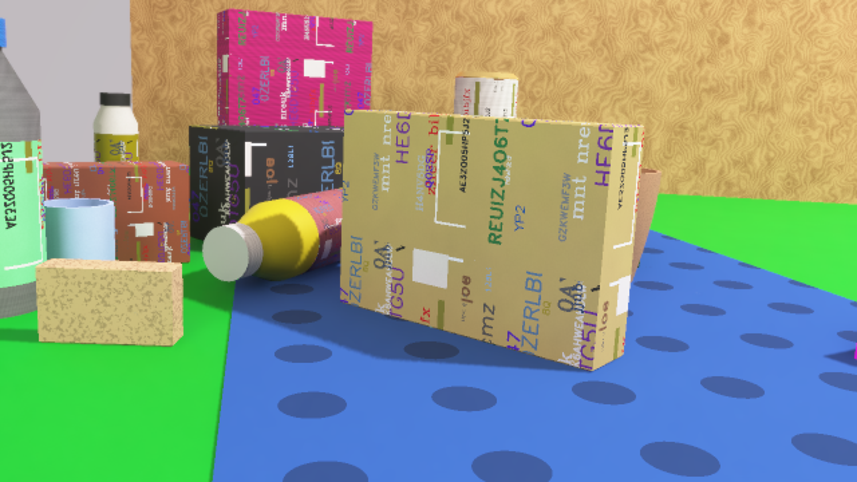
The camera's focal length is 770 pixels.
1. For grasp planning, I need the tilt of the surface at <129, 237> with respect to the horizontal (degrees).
90
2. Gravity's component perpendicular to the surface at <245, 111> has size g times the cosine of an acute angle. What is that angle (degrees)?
90
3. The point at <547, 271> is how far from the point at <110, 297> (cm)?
18.8
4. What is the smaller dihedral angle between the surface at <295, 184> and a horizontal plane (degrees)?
90
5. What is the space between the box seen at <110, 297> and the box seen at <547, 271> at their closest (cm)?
9.1
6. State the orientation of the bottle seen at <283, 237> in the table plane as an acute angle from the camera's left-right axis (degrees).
67
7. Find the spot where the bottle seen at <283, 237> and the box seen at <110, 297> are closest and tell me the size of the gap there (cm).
6.3
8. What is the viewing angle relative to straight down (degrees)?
80
